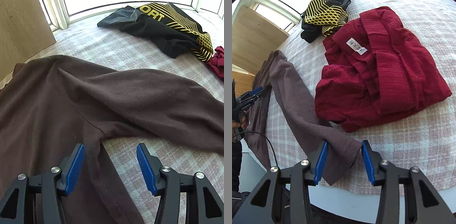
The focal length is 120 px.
What's the range from the camera to the pink-and-white checked tablecloth near [116, 45], in cm? Digits only.
Answer: 23
Range to the spot at [97, 103], in cm? Digits only.
Answer: 15
what depth is the spot at [205, 135] at
[cm] Digits only.
Answer: 13
Which one is more distant from the lens: the spot at [92, 73] or the spot at [120, 97]?
Answer: spot at [92, 73]
At what distance from the camera does the spot at [145, 166] appear, in cm? Digits only.
Answer: 7
Tell me the distance from the camera to the spot at [188, 142]. [cm] Digits only.
Answer: 13
Checking: how far is the spot at [101, 58] from my camera right now, in cm? Digits only.
Answer: 22
